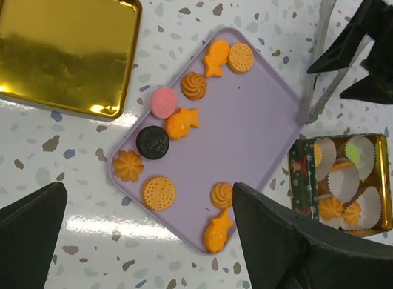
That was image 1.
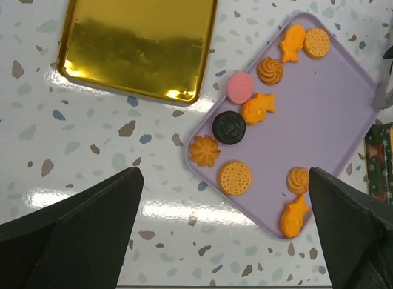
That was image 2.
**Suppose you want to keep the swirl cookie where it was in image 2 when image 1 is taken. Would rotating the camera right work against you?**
yes

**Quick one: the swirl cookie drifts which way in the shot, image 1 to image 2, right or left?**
right

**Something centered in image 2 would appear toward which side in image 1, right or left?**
left

